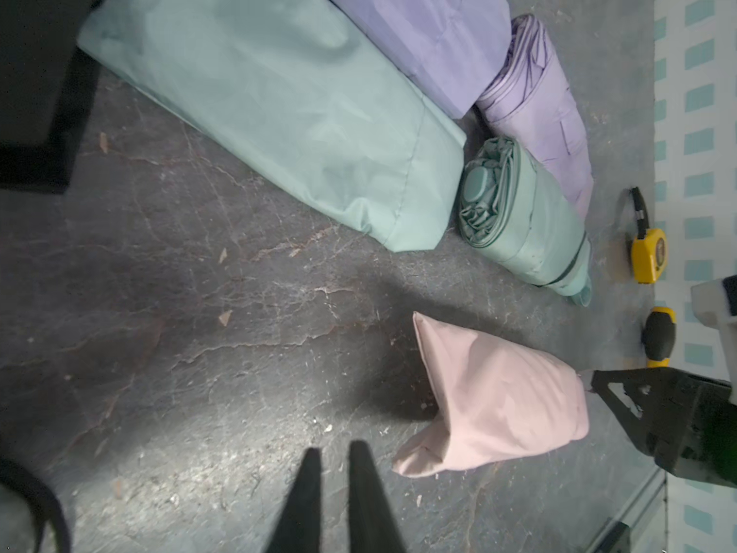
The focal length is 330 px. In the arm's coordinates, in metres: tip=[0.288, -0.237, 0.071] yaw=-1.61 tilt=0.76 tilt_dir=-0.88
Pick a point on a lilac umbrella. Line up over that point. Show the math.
Lilac umbrella: pixel (526, 104)
Where the gripper would land: (255, 407)
Error right in the picture ~ 0.171 m
Error up in the picture ~ 0.161 m
Picture right, in the arm's axes = (cos(yaw), sin(yaw)) = (cos(-1.61), sin(-1.61)) = (-0.039, -0.999)
Picture up, in the arm's axes = (-sin(yaw), cos(yaw)) = (0.999, -0.039)
Move = error right * picture right + error up * picture up = 0.171 * (-0.039, -0.999) + 0.161 * (0.999, -0.039) = (0.154, -0.177) m
New position = tip + move = (0.288, -0.237) + (0.154, -0.177) = (0.442, -0.414) m
Length of the move = sqrt(0.154**2 + (-0.177)**2) = 0.235 m
Already lined up (within 0.02 m)? 0.235 >= 0.02, so no
